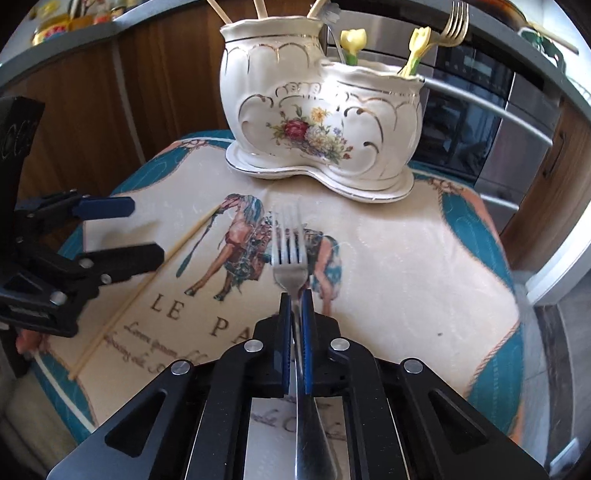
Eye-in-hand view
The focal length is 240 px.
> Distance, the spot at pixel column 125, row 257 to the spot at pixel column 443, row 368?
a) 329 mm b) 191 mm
b) 191 mm
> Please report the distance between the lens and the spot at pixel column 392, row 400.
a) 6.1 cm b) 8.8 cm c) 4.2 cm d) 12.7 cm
a) 6.1 cm
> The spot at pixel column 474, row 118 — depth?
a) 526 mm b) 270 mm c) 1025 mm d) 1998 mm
c) 1025 mm
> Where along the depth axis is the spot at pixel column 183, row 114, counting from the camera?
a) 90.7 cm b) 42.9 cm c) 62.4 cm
b) 42.9 cm
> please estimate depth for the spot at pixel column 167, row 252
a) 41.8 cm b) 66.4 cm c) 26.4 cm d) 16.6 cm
d) 16.6 cm
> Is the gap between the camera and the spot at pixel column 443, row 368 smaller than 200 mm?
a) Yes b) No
a) Yes
